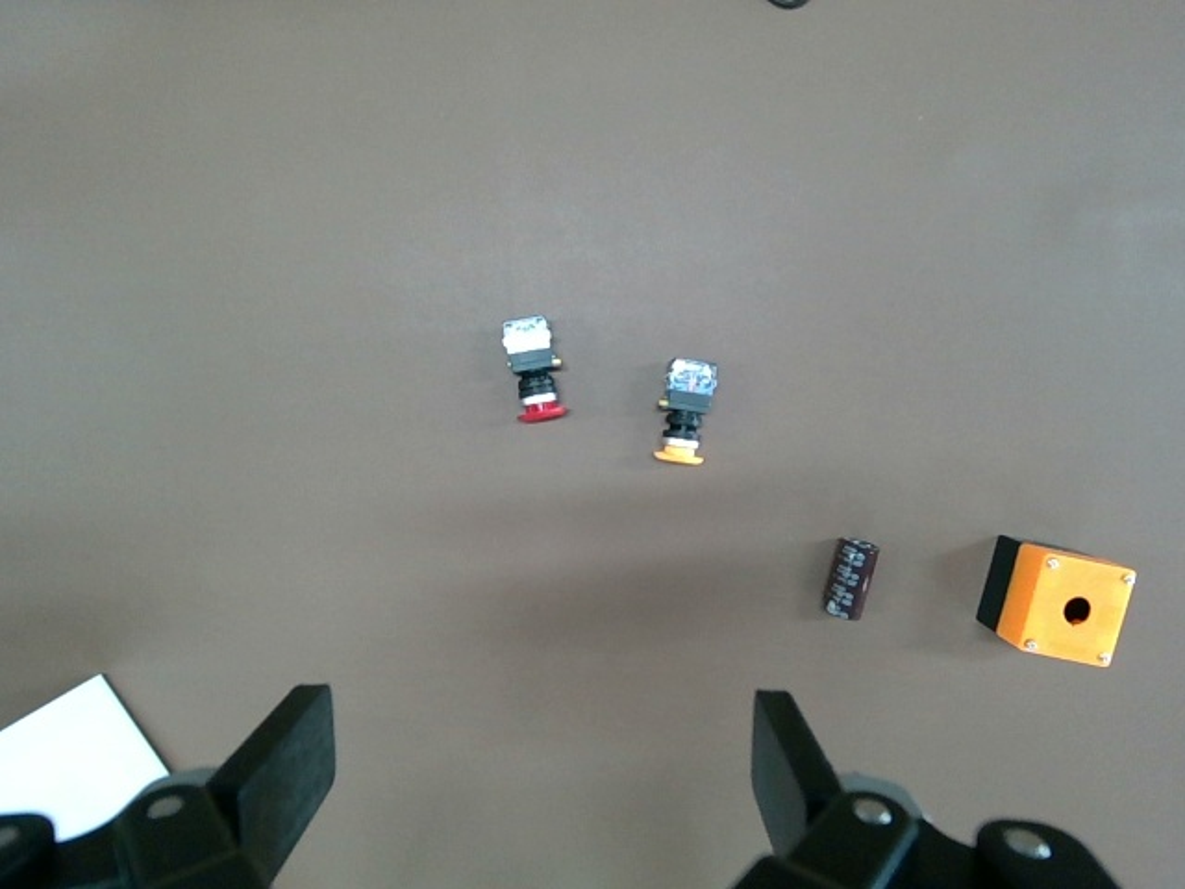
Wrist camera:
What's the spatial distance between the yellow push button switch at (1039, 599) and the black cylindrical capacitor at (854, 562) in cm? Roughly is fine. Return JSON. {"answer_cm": 13}
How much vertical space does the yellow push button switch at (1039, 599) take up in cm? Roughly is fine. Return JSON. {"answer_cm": 7}
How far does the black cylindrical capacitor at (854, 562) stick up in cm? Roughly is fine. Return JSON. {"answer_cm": 3}
